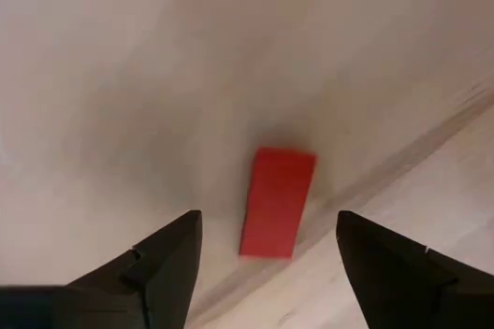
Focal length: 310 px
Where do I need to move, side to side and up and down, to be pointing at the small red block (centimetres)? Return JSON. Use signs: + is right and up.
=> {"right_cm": 0.2, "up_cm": 0.6}
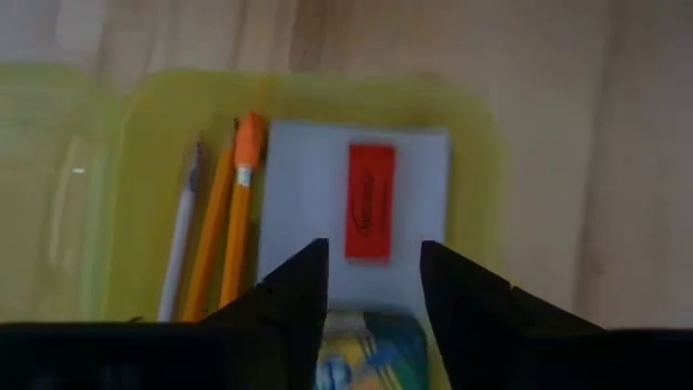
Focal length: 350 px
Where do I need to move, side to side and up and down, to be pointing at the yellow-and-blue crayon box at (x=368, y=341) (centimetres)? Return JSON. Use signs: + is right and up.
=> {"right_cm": -0.3, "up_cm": -4.0}
